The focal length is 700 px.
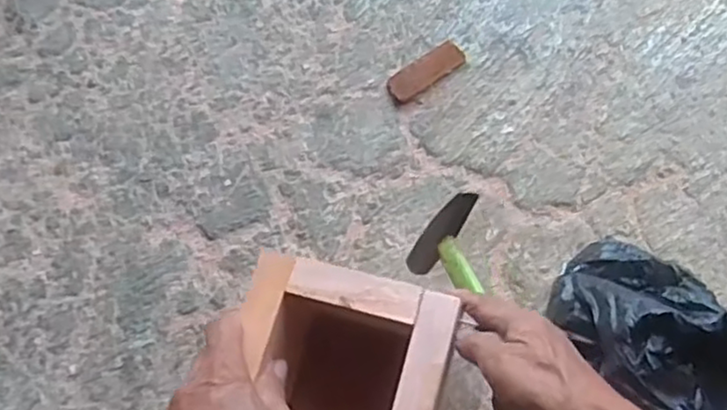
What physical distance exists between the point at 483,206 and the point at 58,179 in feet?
1.474

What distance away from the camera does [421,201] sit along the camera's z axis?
71.5cm

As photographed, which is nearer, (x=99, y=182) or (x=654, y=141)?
(x=654, y=141)

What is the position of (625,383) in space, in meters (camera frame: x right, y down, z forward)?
(0.215, 0.146, 0.561)

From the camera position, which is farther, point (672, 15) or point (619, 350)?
point (672, 15)

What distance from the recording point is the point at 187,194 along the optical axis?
76.3cm

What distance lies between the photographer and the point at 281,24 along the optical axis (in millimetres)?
805

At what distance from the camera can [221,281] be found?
72.9 centimetres

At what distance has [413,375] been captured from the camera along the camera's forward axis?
1.623 ft

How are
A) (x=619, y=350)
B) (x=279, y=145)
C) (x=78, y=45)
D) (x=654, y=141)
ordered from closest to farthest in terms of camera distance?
1. (x=619, y=350)
2. (x=654, y=141)
3. (x=279, y=145)
4. (x=78, y=45)

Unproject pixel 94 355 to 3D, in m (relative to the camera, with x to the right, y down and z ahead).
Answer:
(-0.253, 0.143, 0.724)

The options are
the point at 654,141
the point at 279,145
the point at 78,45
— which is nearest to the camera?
the point at 654,141

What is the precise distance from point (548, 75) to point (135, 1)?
0.482 meters

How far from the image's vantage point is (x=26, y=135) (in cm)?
81.8

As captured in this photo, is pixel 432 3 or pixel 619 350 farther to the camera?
pixel 432 3

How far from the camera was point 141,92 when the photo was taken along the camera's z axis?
0.810 meters

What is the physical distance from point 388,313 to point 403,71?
32.8cm

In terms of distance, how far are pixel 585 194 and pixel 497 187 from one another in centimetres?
8.9

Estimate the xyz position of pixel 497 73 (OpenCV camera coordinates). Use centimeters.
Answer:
(14.4, -14.1, 73.8)

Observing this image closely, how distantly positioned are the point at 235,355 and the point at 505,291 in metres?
0.293

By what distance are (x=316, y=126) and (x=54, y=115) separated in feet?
0.959

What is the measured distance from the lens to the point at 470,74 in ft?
2.441

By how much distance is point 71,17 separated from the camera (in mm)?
855
